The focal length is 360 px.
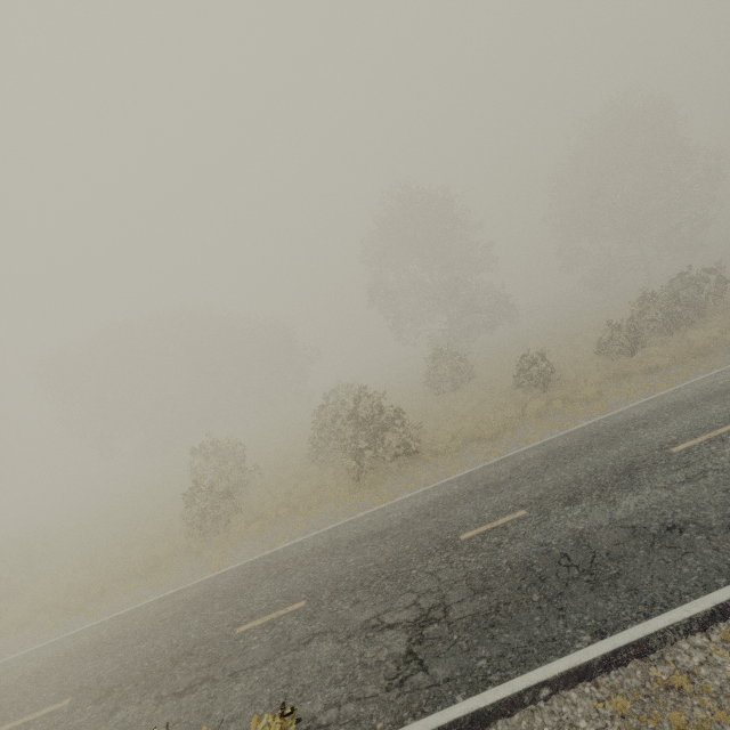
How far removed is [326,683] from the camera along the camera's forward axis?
21.4ft

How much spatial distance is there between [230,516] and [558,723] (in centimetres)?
1425

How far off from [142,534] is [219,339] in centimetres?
2605

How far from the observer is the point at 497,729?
16.6 feet

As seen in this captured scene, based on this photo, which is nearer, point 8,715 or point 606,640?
point 606,640

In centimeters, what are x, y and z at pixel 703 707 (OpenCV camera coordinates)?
(418, 423, 451)

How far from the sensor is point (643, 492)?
27.0 ft

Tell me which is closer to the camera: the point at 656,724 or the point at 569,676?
the point at 656,724

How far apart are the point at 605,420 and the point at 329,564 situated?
10242 mm

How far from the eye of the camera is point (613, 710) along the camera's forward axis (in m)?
4.79

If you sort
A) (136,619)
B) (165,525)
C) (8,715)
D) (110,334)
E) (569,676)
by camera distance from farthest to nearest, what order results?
(110,334), (165,525), (136,619), (8,715), (569,676)

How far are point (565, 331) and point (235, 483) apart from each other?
28.0 m

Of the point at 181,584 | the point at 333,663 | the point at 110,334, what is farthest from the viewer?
the point at 110,334

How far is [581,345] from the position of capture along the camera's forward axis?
24.8m

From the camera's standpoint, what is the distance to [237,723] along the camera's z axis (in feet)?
21.0

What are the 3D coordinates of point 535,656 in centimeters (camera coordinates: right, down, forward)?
(266, 454, 569)

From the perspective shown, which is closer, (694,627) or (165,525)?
(694,627)
